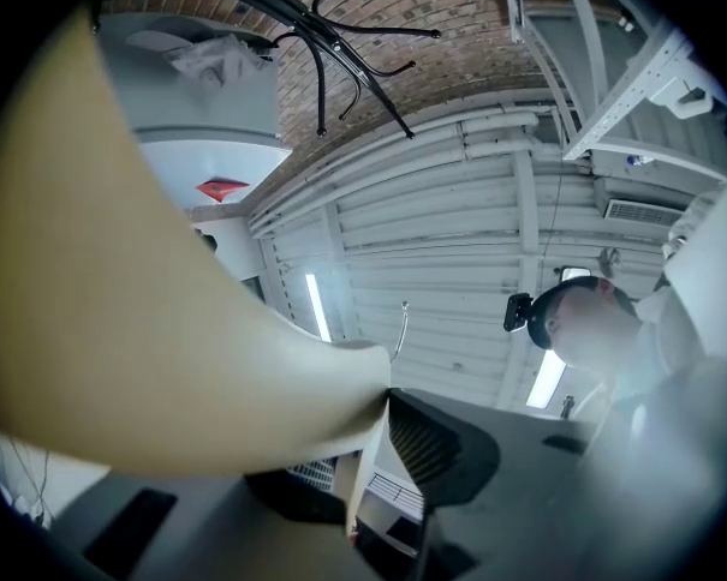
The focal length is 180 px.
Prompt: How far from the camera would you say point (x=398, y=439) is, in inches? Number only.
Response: 3.2

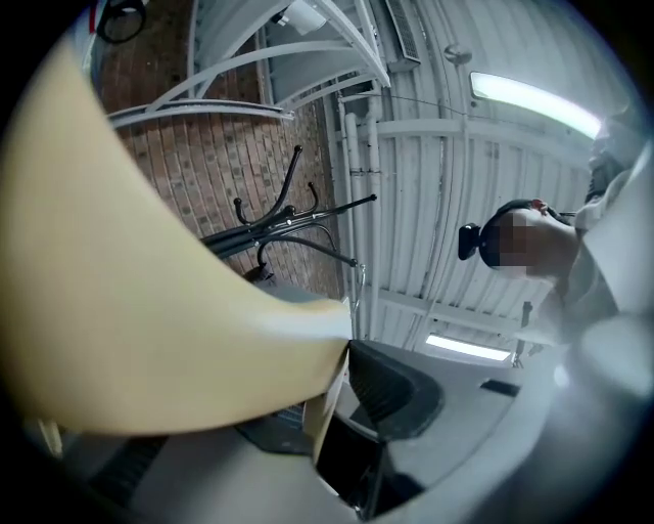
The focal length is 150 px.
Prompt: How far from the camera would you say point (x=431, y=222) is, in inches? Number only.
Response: 54.8

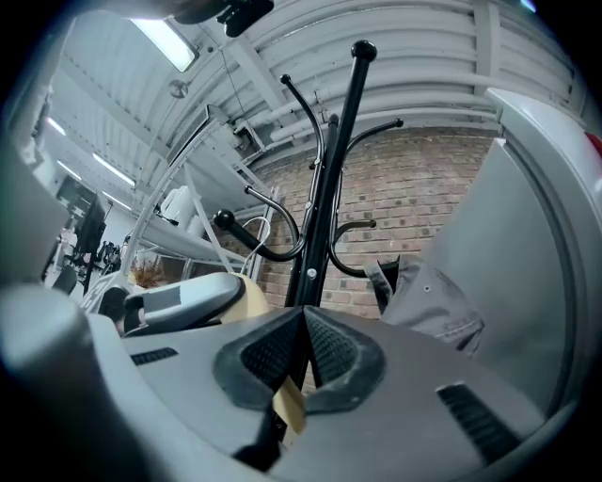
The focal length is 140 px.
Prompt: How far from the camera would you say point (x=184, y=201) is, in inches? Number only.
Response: 24.0

